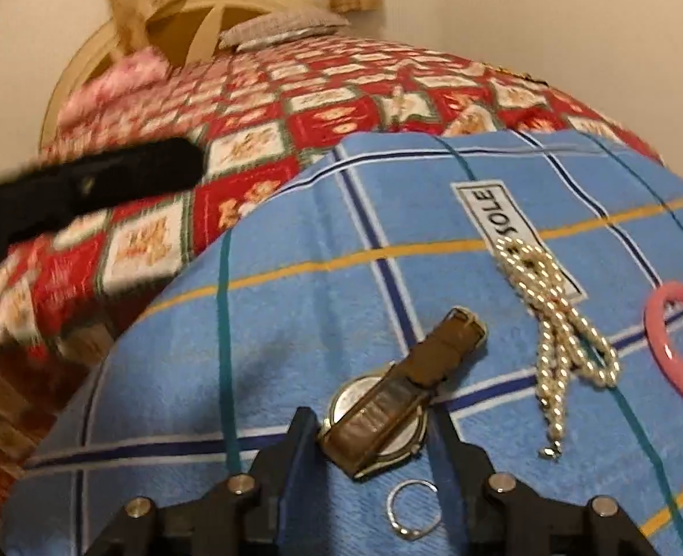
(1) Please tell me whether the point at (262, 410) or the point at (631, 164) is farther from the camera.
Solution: Between the point at (262, 410) and the point at (631, 164), the more distant from the lens is the point at (631, 164).
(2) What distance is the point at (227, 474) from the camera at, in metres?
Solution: The point at (227, 474) is at a depth of 0.107m.
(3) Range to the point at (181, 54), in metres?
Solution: The distance from the camera to the point at (181, 54) is 1.524m.
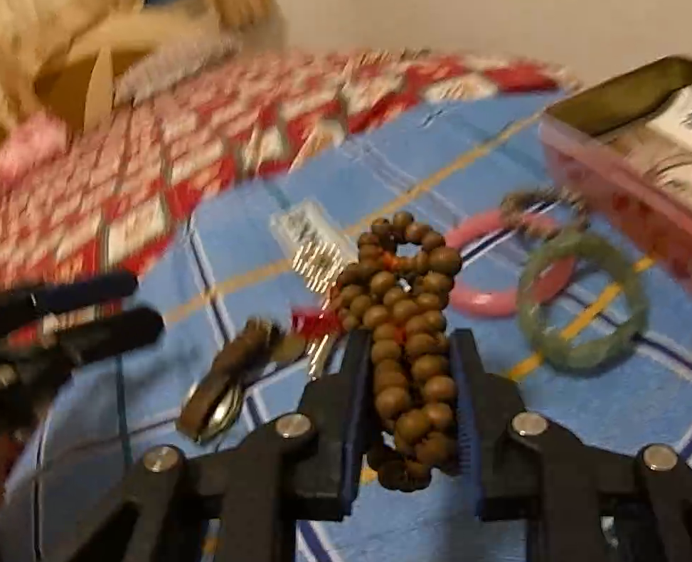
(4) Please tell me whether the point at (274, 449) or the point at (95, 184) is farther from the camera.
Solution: Between the point at (274, 449) and the point at (95, 184), the more distant from the lens is the point at (95, 184).
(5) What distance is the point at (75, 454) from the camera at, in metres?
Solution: The point at (75, 454) is at a depth of 0.208m.
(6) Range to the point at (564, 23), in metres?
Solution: The distance from the camera to the point at (564, 23) is 1.139m.
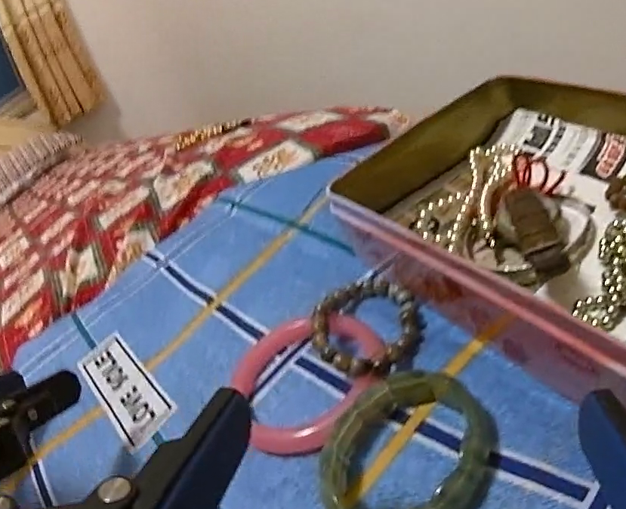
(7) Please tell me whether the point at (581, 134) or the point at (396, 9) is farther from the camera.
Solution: Between the point at (581, 134) and the point at (396, 9), the more distant from the lens is the point at (396, 9).
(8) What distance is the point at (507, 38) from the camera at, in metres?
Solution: The point at (507, 38) is at a depth of 1.126m.
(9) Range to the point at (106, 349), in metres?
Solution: The distance from the camera to the point at (106, 349) is 0.288m.
